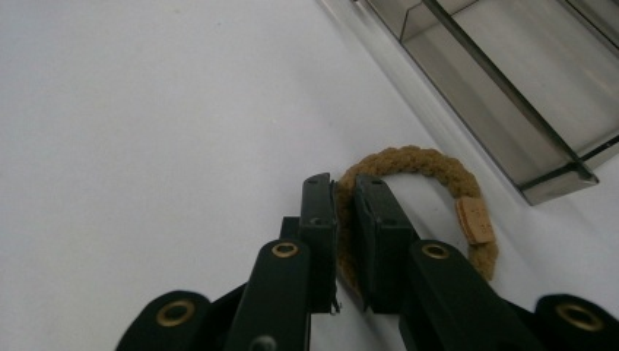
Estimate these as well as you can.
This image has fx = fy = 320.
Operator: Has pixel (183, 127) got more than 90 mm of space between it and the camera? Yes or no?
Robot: Yes.
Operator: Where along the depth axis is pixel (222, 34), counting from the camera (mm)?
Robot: Around 140 mm.
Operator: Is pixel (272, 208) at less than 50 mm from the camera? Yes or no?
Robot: No.
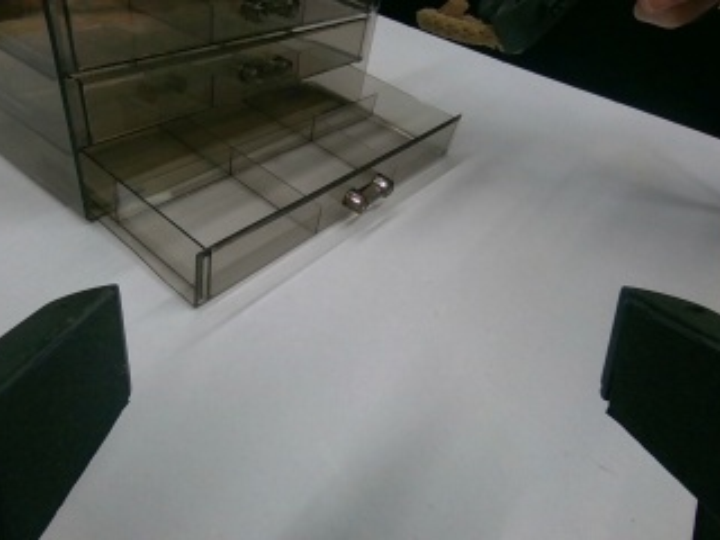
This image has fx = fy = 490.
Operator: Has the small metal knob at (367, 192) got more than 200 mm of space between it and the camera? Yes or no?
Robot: Yes.
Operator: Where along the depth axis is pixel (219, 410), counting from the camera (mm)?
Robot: Around 173 mm.
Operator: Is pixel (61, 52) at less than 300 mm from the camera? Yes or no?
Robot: Yes.
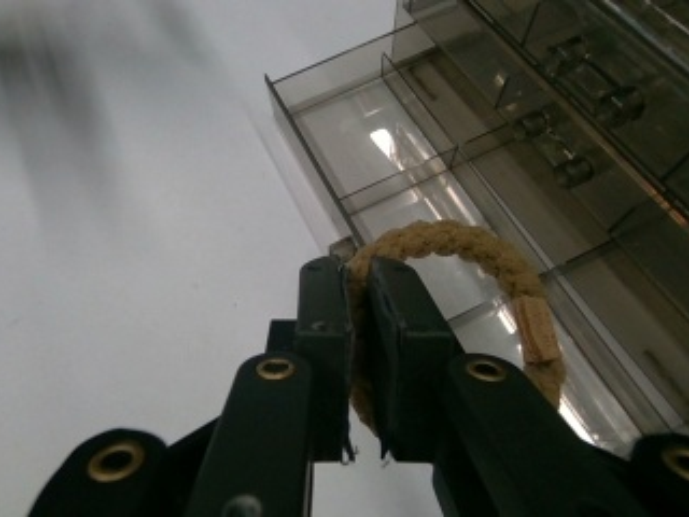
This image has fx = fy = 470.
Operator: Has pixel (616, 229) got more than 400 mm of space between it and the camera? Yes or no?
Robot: No.
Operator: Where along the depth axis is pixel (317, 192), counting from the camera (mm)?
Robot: Around 240 mm.
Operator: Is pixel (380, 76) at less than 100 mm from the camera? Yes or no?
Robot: No.
